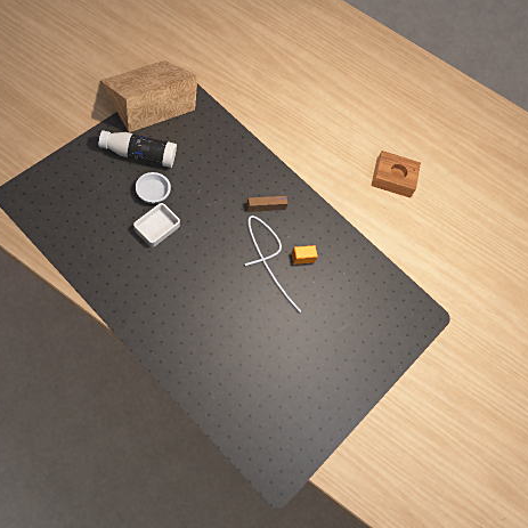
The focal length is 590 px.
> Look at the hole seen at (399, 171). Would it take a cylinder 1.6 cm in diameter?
yes
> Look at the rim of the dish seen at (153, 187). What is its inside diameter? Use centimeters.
5.3
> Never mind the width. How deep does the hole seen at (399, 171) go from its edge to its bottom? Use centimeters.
1.5
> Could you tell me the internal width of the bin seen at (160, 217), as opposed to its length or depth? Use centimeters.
4.4
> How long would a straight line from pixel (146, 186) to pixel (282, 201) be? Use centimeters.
24.0
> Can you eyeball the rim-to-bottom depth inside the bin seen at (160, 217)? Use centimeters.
1.5
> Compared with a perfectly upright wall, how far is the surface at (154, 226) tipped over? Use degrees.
90
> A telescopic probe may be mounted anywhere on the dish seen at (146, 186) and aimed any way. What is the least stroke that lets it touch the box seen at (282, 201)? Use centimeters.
13.6
